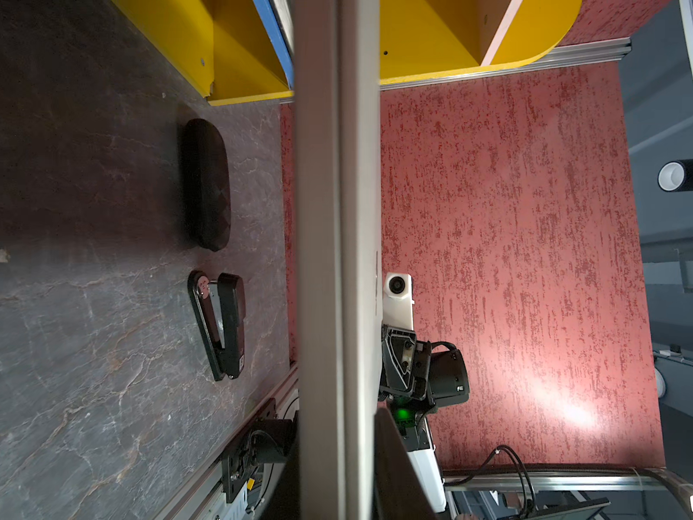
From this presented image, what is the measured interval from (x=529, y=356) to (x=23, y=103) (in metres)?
0.981

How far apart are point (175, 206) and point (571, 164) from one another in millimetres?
947

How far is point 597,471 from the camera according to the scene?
2.434 ft

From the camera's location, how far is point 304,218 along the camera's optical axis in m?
0.052

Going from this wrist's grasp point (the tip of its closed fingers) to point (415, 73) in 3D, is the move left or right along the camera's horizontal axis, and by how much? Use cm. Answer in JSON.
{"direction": "right", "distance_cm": 9.7}

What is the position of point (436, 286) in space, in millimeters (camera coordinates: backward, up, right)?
(-811, -68, 250)

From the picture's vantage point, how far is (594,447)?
75.6cm

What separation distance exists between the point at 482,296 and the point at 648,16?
0.728 meters

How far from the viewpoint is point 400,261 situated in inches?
32.46

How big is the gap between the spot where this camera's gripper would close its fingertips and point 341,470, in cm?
4.4

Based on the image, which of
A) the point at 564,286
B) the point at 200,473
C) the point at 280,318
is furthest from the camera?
the point at 564,286

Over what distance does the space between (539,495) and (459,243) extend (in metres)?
0.634

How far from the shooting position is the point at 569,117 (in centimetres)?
79.8

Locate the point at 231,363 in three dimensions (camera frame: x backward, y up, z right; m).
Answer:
(-0.416, -0.138, -0.163)

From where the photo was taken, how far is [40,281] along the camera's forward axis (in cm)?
20.8

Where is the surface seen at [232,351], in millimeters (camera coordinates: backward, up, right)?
(-410, -120, -160)

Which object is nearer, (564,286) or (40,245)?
(40,245)

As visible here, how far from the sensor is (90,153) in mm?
251

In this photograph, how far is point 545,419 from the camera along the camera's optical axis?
77.0 cm

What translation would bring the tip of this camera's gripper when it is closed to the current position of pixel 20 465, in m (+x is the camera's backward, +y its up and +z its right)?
(-0.094, -0.075, -0.212)

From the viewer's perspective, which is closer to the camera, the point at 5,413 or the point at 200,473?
the point at 5,413

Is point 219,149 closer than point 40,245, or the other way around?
point 40,245

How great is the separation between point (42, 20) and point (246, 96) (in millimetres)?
238

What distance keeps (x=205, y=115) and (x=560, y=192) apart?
869 mm

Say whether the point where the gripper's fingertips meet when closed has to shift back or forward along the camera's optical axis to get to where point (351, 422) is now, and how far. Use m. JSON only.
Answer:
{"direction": "back", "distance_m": 0.042}

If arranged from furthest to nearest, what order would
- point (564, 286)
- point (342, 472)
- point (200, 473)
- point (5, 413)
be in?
point (564, 286), point (200, 473), point (5, 413), point (342, 472)

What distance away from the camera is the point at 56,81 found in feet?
0.744
